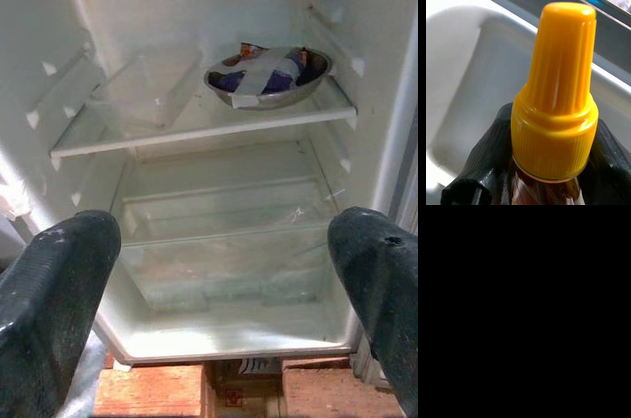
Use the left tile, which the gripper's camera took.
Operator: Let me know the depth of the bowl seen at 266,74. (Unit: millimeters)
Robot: ~436 millimeters
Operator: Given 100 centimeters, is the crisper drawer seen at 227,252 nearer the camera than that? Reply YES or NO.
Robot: YES
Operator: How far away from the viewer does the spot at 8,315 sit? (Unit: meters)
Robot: ~0.056 meters
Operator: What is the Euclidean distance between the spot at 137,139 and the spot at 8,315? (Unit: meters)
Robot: ~0.395 meters
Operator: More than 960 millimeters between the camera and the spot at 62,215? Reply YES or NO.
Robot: NO
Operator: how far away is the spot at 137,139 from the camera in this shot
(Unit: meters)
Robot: ~0.433 meters
